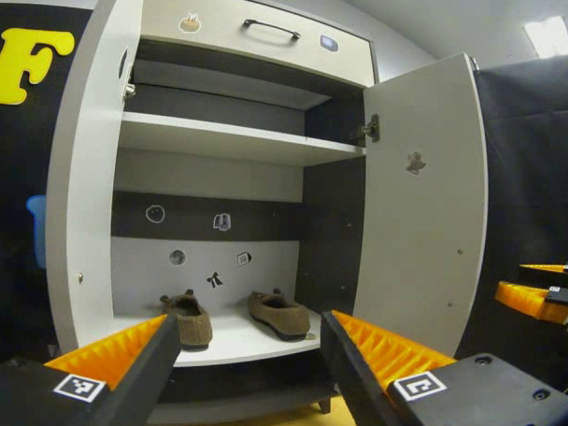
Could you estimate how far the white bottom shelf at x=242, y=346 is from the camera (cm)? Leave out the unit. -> 55.1
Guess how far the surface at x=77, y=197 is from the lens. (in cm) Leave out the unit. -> 17.2
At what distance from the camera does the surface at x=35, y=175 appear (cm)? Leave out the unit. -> 63.7
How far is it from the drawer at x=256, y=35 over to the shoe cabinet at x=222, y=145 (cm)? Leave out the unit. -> 26.7
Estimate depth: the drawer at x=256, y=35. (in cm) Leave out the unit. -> 48.1
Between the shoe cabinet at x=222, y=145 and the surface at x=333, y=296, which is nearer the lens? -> shoe cabinet at x=222, y=145
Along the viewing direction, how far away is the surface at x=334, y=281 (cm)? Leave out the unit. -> 69.6
